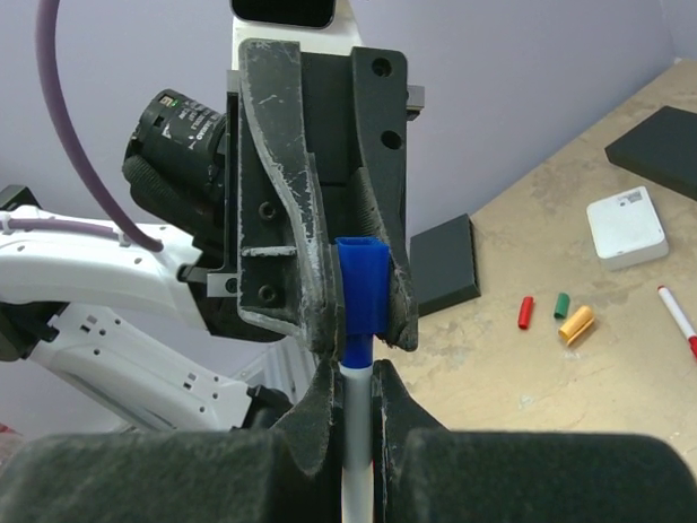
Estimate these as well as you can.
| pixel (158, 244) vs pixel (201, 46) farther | Pixel (201, 46). |
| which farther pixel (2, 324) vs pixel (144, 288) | Pixel (2, 324). |
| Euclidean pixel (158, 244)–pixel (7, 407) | 725 mm. |
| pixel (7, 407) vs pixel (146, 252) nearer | Pixel (146, 252). |
